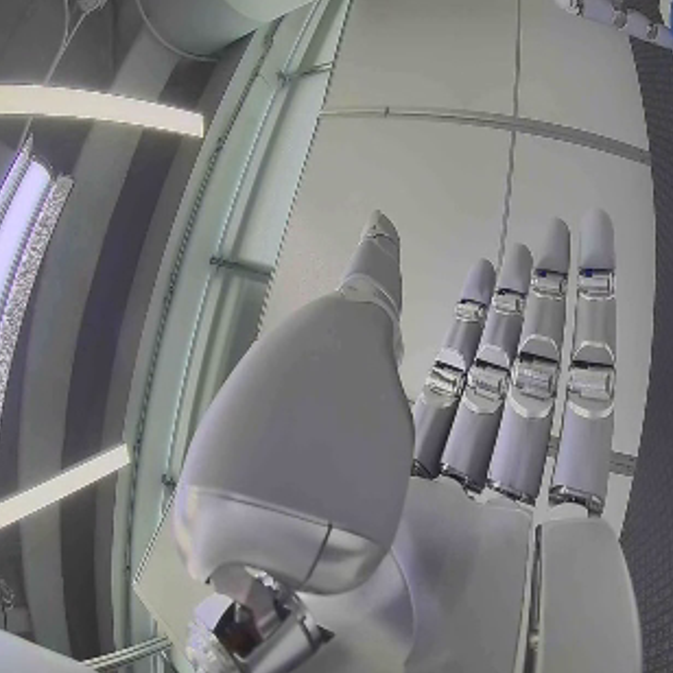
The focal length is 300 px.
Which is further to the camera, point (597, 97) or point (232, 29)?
point (232, 29)

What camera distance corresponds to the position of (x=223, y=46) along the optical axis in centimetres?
162.9

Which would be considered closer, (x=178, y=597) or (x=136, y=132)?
(x=178, y=597)

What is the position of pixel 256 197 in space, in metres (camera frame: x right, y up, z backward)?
(-0.485, 0.648, -1.668)

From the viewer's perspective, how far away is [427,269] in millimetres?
984

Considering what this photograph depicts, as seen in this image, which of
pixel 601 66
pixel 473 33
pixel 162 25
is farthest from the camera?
pixel 162 25

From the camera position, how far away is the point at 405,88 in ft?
3.689

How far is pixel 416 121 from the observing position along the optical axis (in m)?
1.081

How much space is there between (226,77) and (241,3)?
1.282ft

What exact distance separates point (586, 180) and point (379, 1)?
141.4 centimetres

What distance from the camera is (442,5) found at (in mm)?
1077

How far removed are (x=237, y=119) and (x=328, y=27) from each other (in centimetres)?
87.5

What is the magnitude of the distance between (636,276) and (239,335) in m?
1.749

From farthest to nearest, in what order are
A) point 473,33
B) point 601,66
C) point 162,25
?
point 162,25 → point 473,33 → point 601,66

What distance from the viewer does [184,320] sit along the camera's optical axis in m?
1.629

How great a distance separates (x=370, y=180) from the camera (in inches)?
45.19

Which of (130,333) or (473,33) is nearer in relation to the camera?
(473,33)

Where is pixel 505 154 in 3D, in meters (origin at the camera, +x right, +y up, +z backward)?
(0.606, 0.530, -0.882)

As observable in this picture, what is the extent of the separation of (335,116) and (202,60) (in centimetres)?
124.3

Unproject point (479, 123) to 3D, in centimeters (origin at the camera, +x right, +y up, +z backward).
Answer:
(54.2, 66.2, -94.4)

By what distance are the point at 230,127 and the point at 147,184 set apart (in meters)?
0.578

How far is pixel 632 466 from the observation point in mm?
603

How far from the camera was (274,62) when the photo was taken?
1.728m
